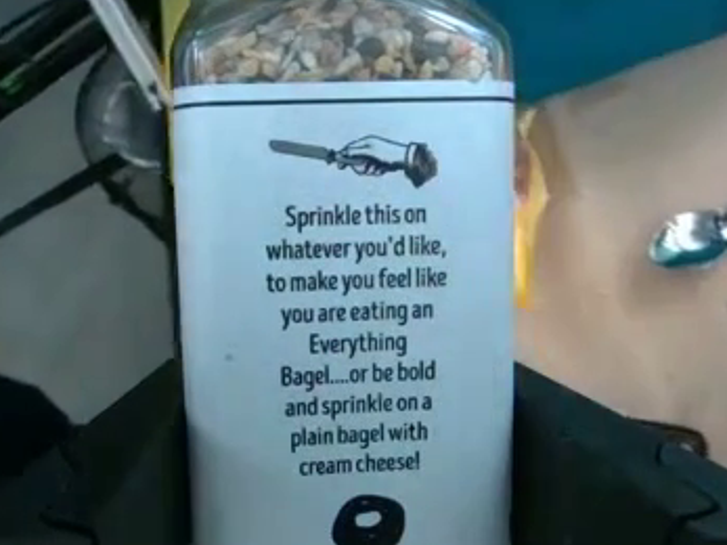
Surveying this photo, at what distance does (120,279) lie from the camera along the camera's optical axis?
178.0 centimetres

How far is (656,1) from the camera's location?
33.3cm

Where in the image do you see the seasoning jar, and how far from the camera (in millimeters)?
[338, 263], 84 millimeters

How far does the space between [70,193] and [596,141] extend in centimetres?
191.0

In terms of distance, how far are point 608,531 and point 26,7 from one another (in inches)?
110.89

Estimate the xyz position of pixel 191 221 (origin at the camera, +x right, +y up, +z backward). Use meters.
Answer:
(-0.021, 0.006, -0.082)

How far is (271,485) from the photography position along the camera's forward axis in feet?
0.278

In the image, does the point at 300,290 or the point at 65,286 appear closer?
the point at 300,290

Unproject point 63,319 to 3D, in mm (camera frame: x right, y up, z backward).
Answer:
(-849, -133, -1848)

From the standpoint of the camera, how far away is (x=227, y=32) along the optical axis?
82mm

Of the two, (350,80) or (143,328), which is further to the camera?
(143,328)

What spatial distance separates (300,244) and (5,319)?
2.202m

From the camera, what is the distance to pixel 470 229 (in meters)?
0.086

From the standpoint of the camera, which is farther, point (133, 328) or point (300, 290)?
point (133, 328)

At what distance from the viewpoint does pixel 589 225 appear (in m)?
0.381

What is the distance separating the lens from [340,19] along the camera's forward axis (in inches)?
3.25

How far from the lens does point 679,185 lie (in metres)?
0.365

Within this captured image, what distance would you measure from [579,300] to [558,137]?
9.7 centimetres
